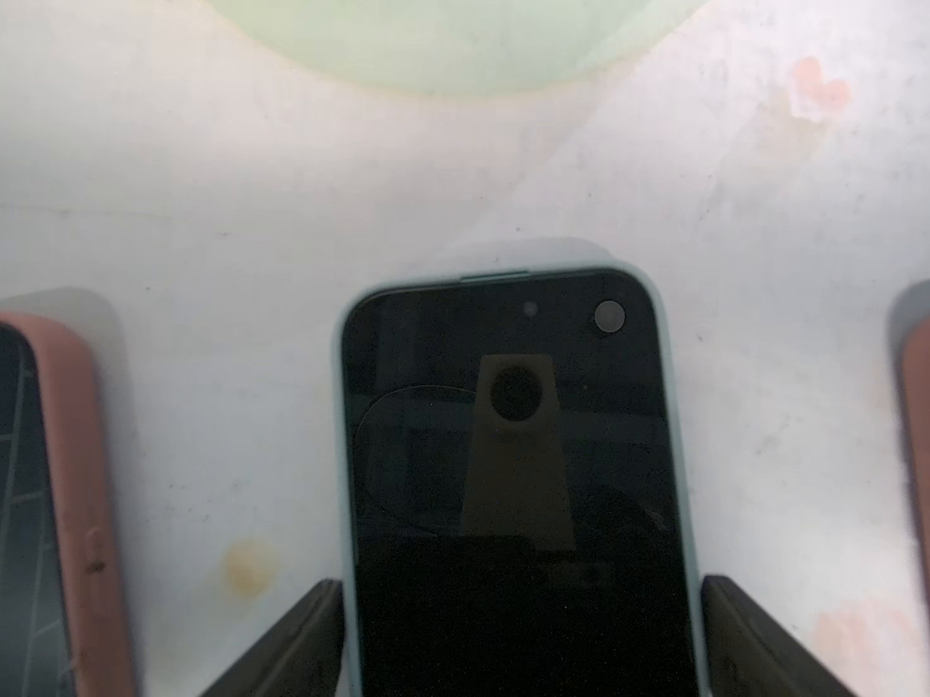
In 3D, how far are the fingertips from the pale-cased phone at [515, 463]? In centimeters, please.
Answer: 2.6 centimeters
